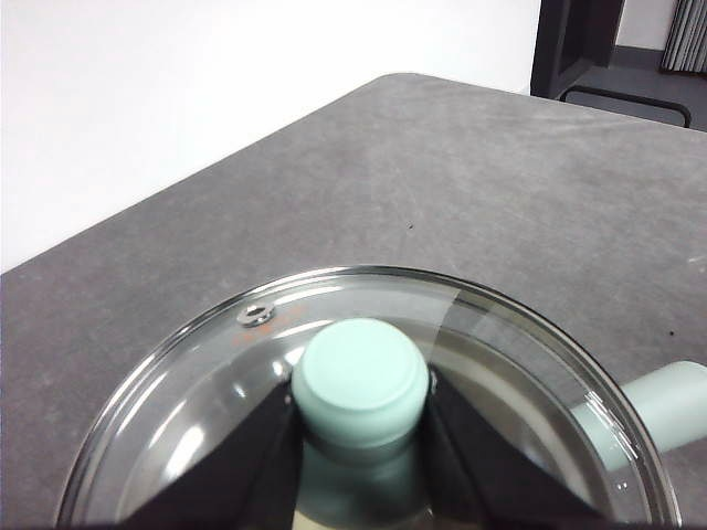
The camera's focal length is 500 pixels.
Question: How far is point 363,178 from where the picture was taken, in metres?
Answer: Around 0.591 m.

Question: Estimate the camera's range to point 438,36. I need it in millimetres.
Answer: Around 926 mm.

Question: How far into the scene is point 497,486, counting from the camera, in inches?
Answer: Around 2.9 in.

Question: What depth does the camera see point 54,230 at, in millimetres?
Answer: Around 517 mm.

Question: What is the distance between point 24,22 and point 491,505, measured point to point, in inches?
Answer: Around 21.0 in.

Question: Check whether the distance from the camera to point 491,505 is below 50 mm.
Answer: No.

